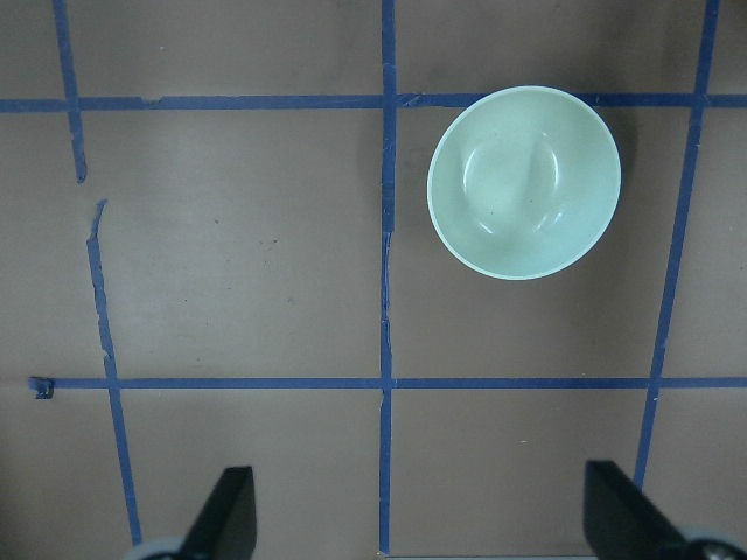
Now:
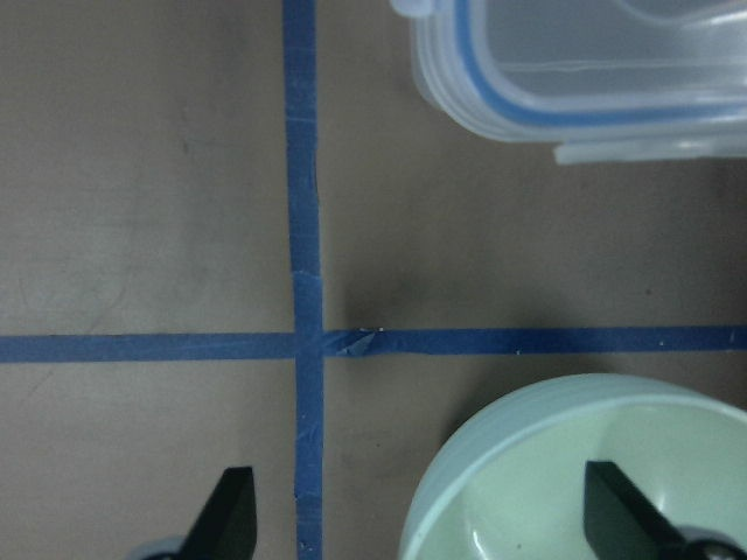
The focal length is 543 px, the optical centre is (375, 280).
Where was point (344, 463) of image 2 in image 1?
[405, 165]
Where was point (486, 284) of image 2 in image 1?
[472, 69]
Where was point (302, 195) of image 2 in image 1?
[388, 26]
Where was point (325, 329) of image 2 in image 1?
[397, 93]
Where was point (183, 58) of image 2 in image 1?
out of view
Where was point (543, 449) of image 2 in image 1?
[502, 156]
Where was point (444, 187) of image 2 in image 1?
[451, 21]
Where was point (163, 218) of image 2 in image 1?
[327, 38]
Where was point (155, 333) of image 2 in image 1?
[320, 95]
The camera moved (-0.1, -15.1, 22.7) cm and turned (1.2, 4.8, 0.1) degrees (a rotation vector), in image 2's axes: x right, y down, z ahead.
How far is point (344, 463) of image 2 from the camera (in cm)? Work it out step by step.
In image 1: (405, 165)
Lens distortion: small
Corrected for the turn = (405, 165) rotated by (-1.2, -4.8, -0.1) degrees = (359, 177)
Disparity in y = 177 - 463 = -286 px
Pixels from centre = 177 - 280 = -103 px
Depth = (focal length · move down - pixels from centre · move ahead) / disparity = (543 · (-15.1) - (-103) · 22.7) / (-286) = (-8199.3 - (-2338.1)) / (-286) = -5861.2 / (-286) = 20.5 cm
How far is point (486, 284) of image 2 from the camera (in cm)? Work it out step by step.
In image 1: (472, 69)
Lens distortion: small
Corrected for the turn = (472, 69) rotated by (-1.2, -4.8, -0.1) degrees = (425, 84)
Disparity in y = 84 - 284 = -200 px
Pixels from centre = 84 - 280 = -196 px
Depth = (focal length · move down - pixels from centre · move ahead) / disparity = (543 · (-15.1) - (-196) · 22.7) / (-200) = (-8199.3 - (-4449.2)) / (-200) = -3750.1 / (-200) = 18.8 cm
